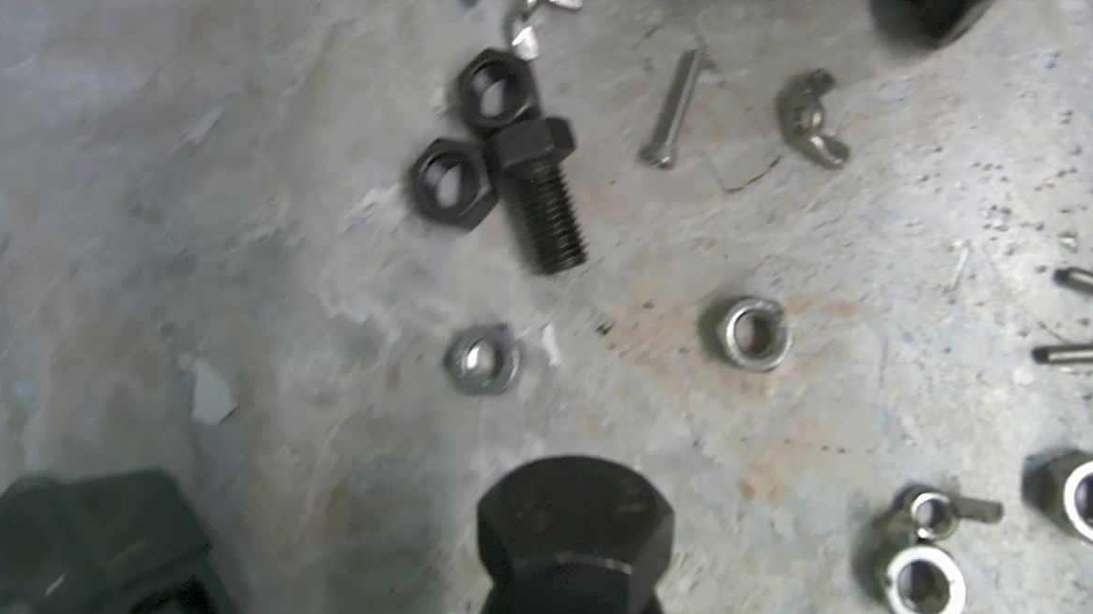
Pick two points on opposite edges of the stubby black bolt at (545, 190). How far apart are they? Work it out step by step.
Actual span ≈ 4.2 cm
Opposite edges: (522, 120), (571, 267)
Span in pixels = √((571 - 522)² + (267 - 120)²) = 155 px
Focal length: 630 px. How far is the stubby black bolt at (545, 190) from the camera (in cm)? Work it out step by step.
Depth = focal length × actual span / span in pixels = 630 × 4.2 / 155 = 17.1 cm
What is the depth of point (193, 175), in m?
0.211
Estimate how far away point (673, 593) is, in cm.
17.8
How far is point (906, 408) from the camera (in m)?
0.173
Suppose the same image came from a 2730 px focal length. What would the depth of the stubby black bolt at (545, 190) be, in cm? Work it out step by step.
Depth = focal length × actual span / span in pixels = 2730 × 4.2 / 155 = 74.0 cm
